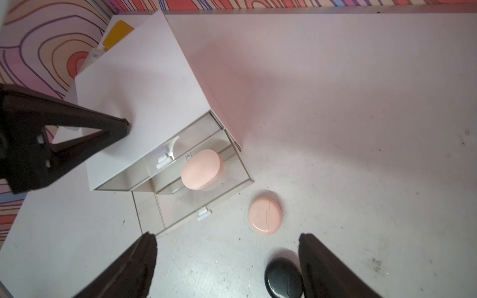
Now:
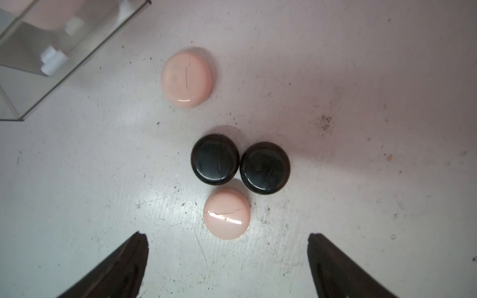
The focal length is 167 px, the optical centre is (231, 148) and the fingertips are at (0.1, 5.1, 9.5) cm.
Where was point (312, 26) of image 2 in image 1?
[355, 189]
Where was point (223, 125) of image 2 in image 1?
[289, 249]
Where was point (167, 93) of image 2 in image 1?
[251, 222]
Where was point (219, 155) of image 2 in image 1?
[289, 280]
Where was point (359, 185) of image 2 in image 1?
out of view
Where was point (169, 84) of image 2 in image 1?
[253, 217]
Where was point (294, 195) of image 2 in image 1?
out of view
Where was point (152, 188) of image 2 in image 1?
[229, 292]
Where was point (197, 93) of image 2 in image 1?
[273, 227]
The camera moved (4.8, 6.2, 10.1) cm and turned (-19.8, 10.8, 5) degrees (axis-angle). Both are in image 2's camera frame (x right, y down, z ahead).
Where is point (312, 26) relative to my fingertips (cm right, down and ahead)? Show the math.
Same point in image 1: (355, 189)
Lens distortion: small, but non-square pixels can throw off triangulation
Depth: about 16.0 cm
Right of the camera: about 7.9 cm
Down from the camera: about -10.9 cm
Offset = (right, down, depth) - fingertips = (7.9, -10.9, 16.0) - (0.1, 5.1, 9.5) = (7.8, -16.0, 6.5) cm
Is that point where the fingertips would close? no
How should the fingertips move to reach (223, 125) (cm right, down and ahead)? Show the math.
Same point in image 1: (289, 249)
Lens distortion: small, but non-square pixels can throw off triangulation
Depth: about 17.6 cm
Right of the camera = (x - centre x) * depth / focal length = (223 - 231) * 17.6 / 167 = -0.8 cm
Down from the camera = (y - centre y) * depth / focal length = (125 - 148) * 17.6 / 167 = -2.4 cm
Offset = (right, down, depth) - fingertips = (-0.8, -2.4, 17.6) - (0.1, 5.1, 9.5) = (-0.9, -7.5, 8.1) cm
Is that point where the fingertips would close? no
